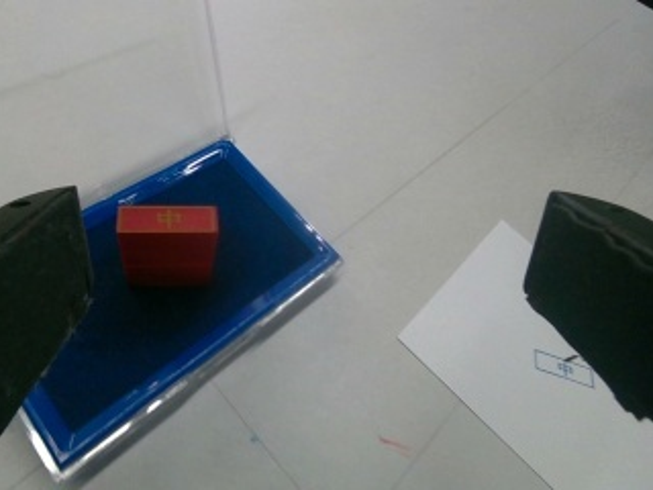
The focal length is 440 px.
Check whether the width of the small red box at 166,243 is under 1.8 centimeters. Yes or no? no
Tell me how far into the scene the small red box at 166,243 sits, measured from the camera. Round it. approximately 15 centimeters
